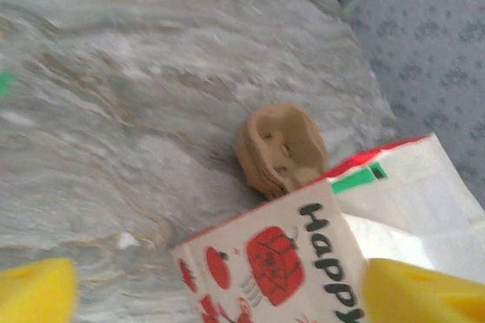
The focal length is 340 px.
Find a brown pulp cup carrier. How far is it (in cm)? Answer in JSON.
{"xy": [280, 147], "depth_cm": 46.0}
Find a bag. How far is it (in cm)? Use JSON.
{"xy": [273, 276], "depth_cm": 22.9}
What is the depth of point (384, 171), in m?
0.237
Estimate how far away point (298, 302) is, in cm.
21.3
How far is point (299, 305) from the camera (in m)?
0.212
